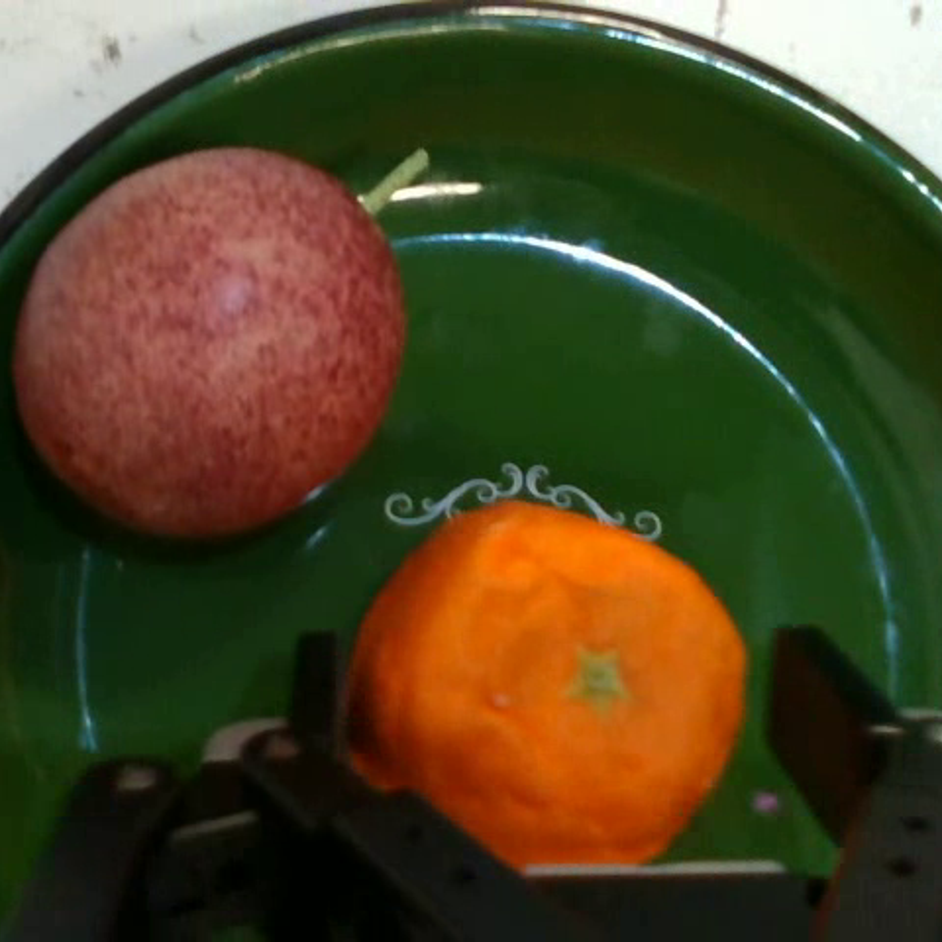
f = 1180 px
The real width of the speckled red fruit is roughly 66 millimeters.
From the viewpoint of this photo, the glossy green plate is 241 millimeters away.
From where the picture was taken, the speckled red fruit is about 174 millimeters away.
